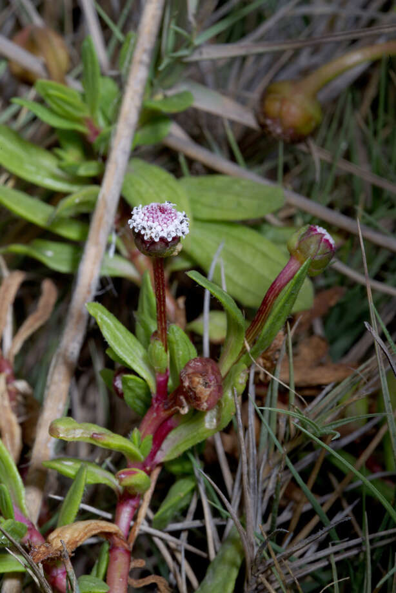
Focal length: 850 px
the spot at pixel column 173, row 232 to the brown seed pod near column 201, row 383 straight line: 1.9 cm
Distance (the purple-tinged stem near column 160, row 300, the dry grass blade near column 245, row 481): 2.5 cm
viewer distance to the brown seed pod near column 201, row 383: 10.4 cm
distance camera to the dry brown leaf near column 75, row 537: 10.5 cm
depth to the oval green leaf near column 230, row 198: 14.2 cm
camera range to the purple-tinged stem near column 160, row 300: 10.5 cm
